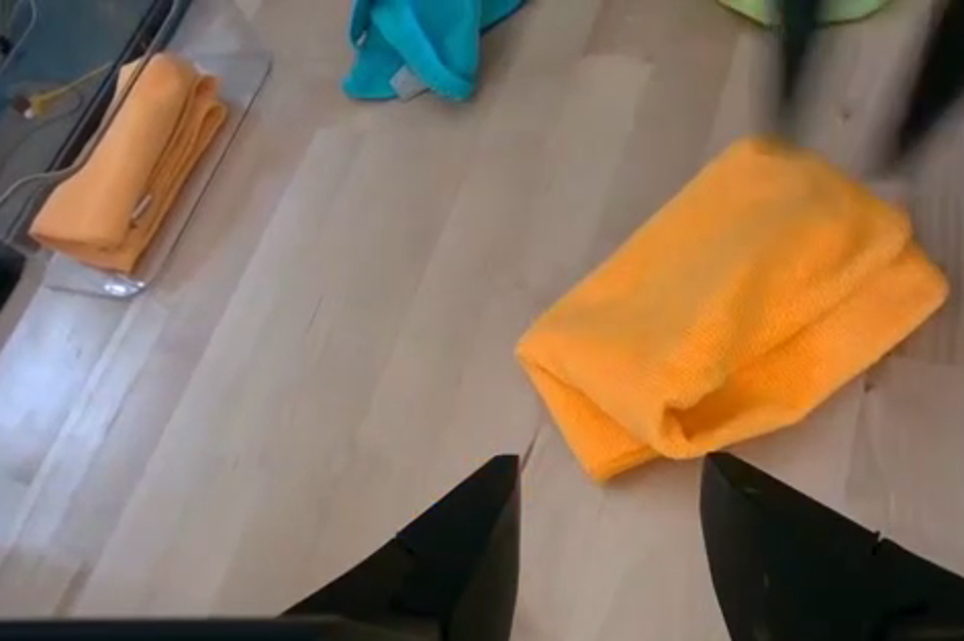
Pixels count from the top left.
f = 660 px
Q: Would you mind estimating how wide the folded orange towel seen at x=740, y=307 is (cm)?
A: about 11.4 cm
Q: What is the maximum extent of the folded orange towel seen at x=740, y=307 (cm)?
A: about 16.7 cm
